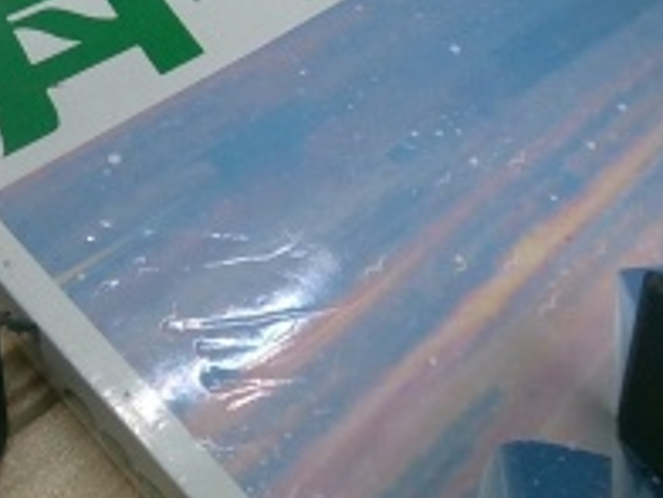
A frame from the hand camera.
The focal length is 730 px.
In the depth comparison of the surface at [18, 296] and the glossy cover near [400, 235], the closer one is the surface at [18, 296].
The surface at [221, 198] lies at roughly 4.0 inches from the camera.
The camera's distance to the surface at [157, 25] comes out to 4.6 inches.
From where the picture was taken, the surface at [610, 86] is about 5.2 inches away.
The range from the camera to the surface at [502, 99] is 5.1 inches.
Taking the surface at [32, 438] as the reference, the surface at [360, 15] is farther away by 1.4 inches.
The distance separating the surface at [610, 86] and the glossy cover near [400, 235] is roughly 2.1 inches.
